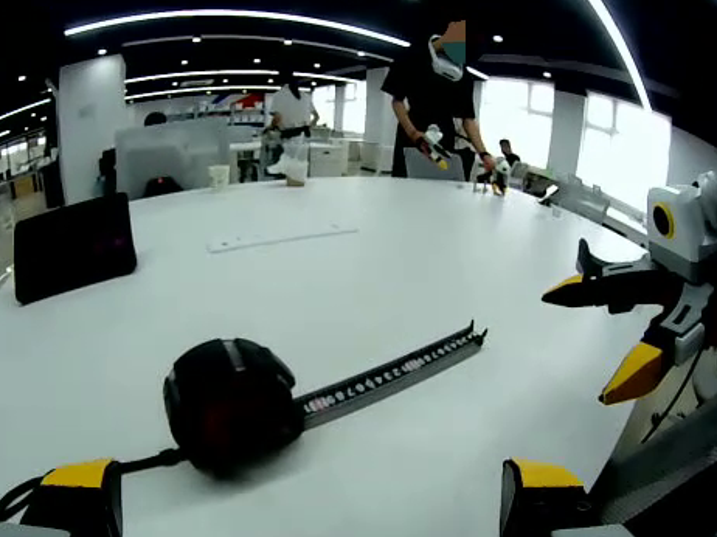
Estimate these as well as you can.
### Determine whether pixel (207, 269) or pixel (359, 331) is closer to the camera.
Pixel (359, 331)

### how far between pixel (349, 328) and pixel (207, 269)
25cm

### Out of pixel (70, 323) and pixel (564, 143), which one is the farther away?
Pixel (564, 143)

### How far does the camera sit from pixel (349, 328)?
36cm

